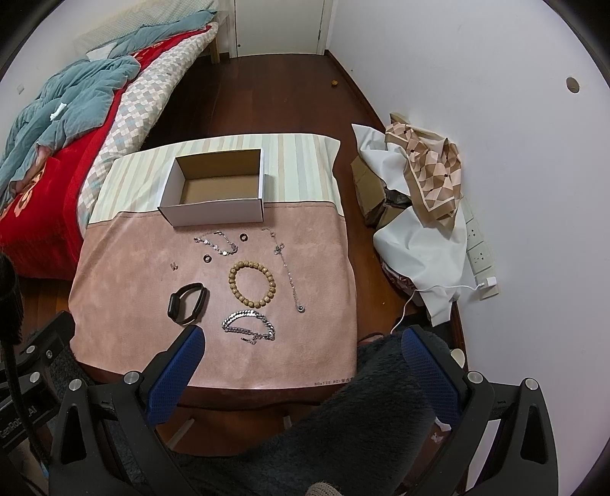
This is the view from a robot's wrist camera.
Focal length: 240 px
Operator: Assess if pixel x=427, y=107 is at a larger distance from the camera than pixel x=239, y=251.
Robot: yes
Operator: Let me know the depth of pixel x=249, y=345. Answer in millimetres. Number only.
Robot: 338
Operator: Along the viewing direction, how far away is pixel x=361, y=252, in millimetres? Number only.
Robot: 911
